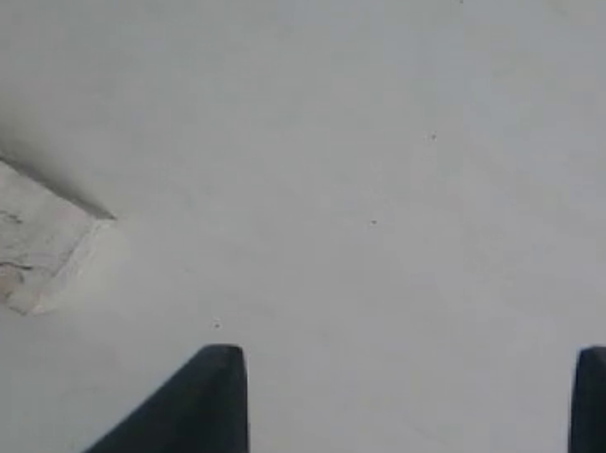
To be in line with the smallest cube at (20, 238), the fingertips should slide 5in to the left.
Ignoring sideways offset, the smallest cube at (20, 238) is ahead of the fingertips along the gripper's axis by 6in.
